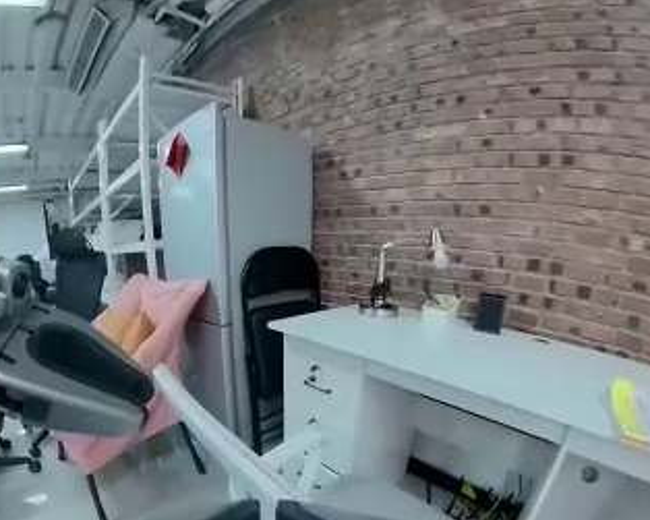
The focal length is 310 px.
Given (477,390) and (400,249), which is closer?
(477,390)

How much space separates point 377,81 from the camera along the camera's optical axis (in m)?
1.376

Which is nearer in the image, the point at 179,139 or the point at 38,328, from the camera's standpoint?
the point at 38,328

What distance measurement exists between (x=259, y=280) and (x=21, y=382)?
3.759 ft

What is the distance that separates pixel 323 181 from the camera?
5.205 ft

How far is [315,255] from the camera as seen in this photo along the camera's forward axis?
1.641 m

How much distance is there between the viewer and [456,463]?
106.3 centimetres

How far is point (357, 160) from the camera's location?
1.463m

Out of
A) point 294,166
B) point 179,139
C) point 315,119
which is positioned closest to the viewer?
point 179,139

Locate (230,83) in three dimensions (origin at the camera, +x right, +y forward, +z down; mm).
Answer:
(-589, 2057, -1224)

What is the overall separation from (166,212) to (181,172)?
0.745 feet

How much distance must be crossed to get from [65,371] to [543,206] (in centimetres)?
124.7

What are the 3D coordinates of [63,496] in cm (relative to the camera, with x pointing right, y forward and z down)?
(-110.0, 78.3, 94.0)

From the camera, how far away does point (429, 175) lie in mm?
1253

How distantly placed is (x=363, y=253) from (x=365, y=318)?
15.99 inches

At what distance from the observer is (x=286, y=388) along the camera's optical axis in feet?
3.310

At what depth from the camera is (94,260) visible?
1.459 meters

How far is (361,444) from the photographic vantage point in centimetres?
85.4

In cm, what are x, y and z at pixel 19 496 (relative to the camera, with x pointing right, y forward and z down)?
(-131.5, 70.0, 94.1)

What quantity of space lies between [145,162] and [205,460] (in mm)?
1504

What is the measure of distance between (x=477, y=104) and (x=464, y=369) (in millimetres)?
951

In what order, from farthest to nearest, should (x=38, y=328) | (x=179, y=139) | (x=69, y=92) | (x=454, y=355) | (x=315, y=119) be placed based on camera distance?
(x=69, y=92), (x=315, y=119), (x=179, y=139), (x=454, y=355), (x=38, y=328)

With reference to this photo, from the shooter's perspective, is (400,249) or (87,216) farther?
(87,216)
